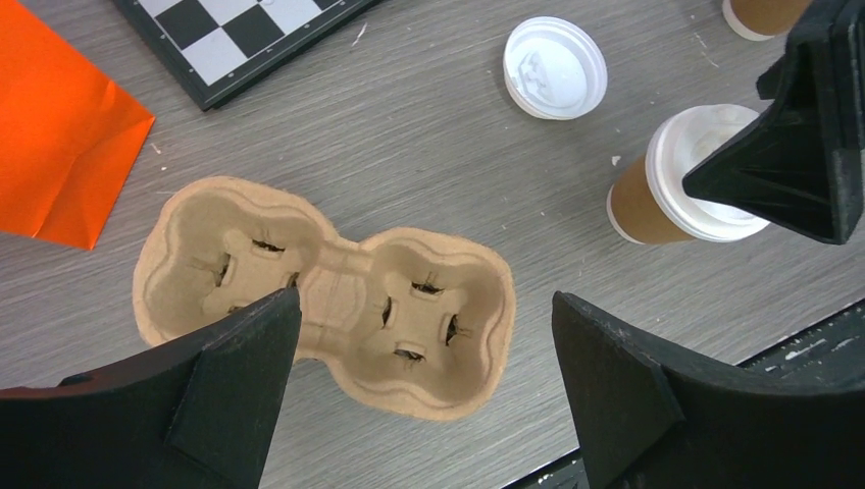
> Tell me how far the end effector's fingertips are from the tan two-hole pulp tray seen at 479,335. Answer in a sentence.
The straight-line distance between the gripper tips and the tan two-hole pulp tray seen at 479,335 is 12.1 cm.
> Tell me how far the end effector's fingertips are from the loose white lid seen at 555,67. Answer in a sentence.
The straight-line distance between the gripper tips and the loose white lid seen at 555,67 is 30.4 cm.
